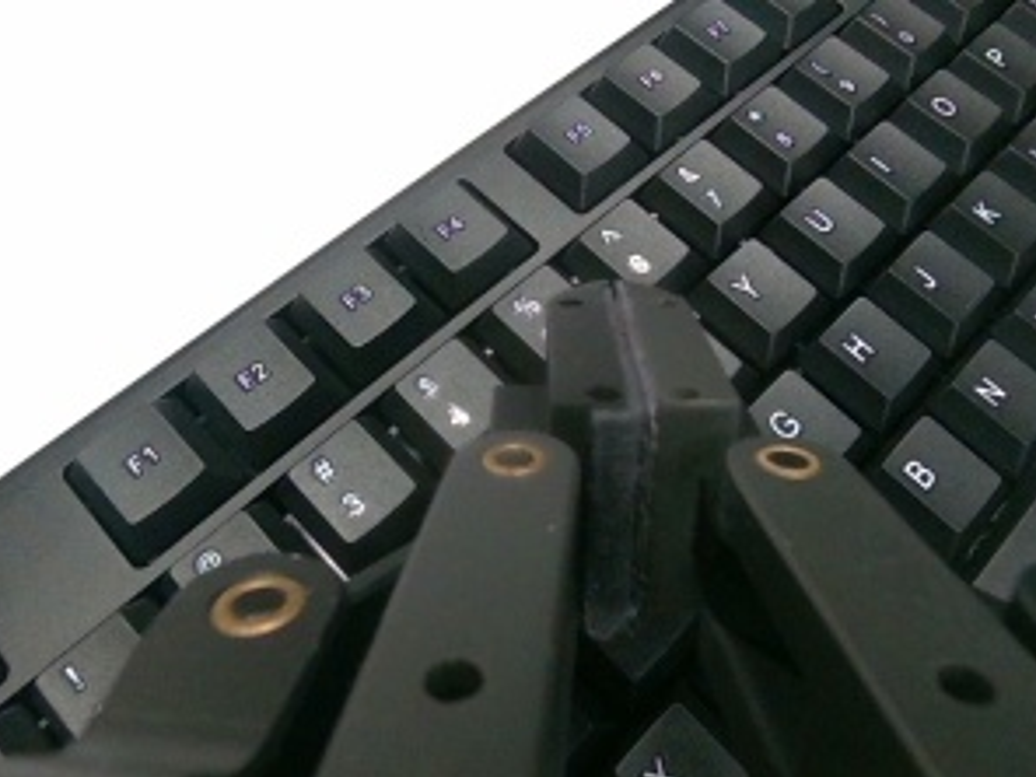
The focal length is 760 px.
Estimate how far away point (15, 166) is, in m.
0.147
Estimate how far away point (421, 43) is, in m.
0.167
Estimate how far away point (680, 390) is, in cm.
8.1
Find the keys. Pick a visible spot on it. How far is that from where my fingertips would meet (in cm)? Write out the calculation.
Where the fingertips would meet: at (590, 387), depth ~ 10.8 cm
Keys: at (845, 264), depth ~ 12.2 cm
Forward = object depth - fingertip depth = 12.2 - 10.8 = 1.4 cm
Right of the fingertips ~ 4.2 cm
Down from the fingertips ~ -2.0 cm
Distance = sqrt(forward**2 + right**2 + down**2) = sqrt(1.4**2 + 4.2**2 + (-2.0)**2) = 4.9 cm
